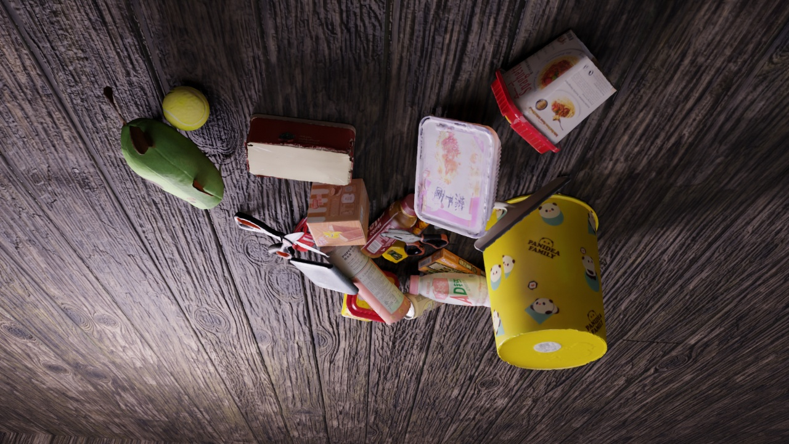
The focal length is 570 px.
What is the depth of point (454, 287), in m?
1.168
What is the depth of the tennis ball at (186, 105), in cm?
83.5
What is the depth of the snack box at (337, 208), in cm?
101.2
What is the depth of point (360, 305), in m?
1.217
